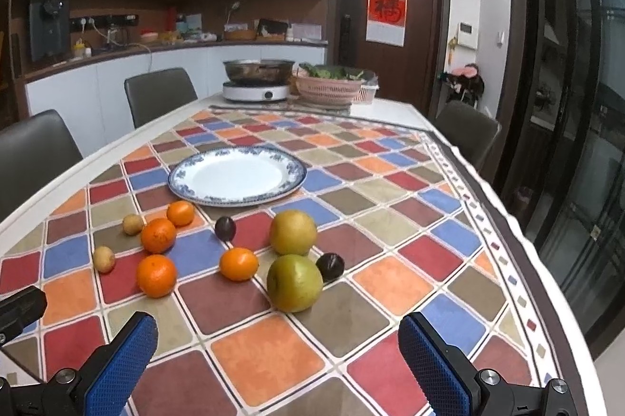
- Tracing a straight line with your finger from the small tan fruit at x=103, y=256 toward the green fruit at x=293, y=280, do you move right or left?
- right
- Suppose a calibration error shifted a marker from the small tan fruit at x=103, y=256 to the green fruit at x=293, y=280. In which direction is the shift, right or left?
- right
